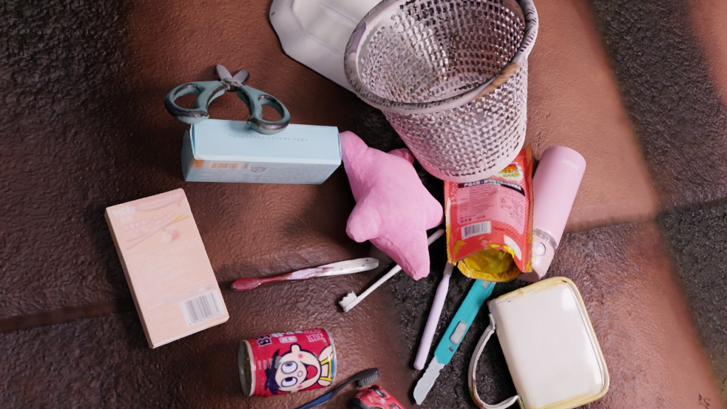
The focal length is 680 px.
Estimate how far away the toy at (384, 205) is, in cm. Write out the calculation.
Edges: (405, 148), (415, 280)
True size ≈ 16.4 cm
Apparent size = sqrt((415 - 405)^2 + (280 - 148)^2) = 132 px
Depth = focal length * true size / apparent size = 680 * 16.4 / 132 = 84.5 cm
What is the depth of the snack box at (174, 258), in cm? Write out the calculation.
Edges: (141, 198), (191, 335)
True size ≈ 15.7 cm
Apparent size = sqrt((191 - 141)^2 + (335 - 198)^2) = 146 px
Depth = focal length * true size / apparent size = 680 * 15.7 / 146 = 73.1 cm
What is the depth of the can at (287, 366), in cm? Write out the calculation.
Edges: (238, 369), (336, 355)
True size ≈ 10.8 cm
Apparent size = sqrt((336 - 238)^2 + (369 - 355)^2) = 99 px
Depth = focal length * true size / apparent size = 680 * 10.8 / 99 = 74.2 cm
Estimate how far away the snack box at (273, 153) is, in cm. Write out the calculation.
Edges: (181, 150), (340, 154)
True size ≈ 18.7 cm
Apparent size = sqrt((340 - 181)^2 + (154 - 150)^2) = 159 px
Depth = focal length * true size / apparent size = 680 * 18.7 / 159 = 80.0 cm
